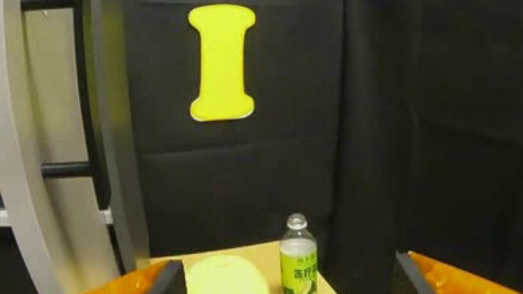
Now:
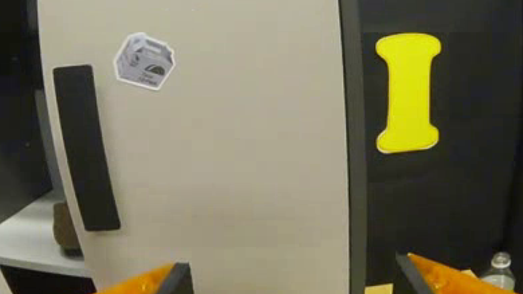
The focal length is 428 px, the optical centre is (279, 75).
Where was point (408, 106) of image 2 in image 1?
[221, 75]
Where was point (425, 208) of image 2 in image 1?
[250, 178]
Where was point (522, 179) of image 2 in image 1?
[345, 150]
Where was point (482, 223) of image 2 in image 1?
[309, 194]
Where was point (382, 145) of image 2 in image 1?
[195, 113]
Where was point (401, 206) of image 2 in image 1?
[223, 174]
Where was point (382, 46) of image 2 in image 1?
[195, 16]
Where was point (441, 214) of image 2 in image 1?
[263, 183]
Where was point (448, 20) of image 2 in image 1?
out of view
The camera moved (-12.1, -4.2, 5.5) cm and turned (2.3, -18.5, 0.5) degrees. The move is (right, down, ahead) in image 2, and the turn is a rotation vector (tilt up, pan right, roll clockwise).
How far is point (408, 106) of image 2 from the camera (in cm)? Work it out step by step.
Same point in image 1: (221, 75)
Lens distortion: too large to triangulate
Depth ≈ 106.8 cm
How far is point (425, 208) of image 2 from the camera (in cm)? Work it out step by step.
Same point in image 1: (250, 178)
Lens distortion: too large to triangulate
Depth ≈ 110.2 cm
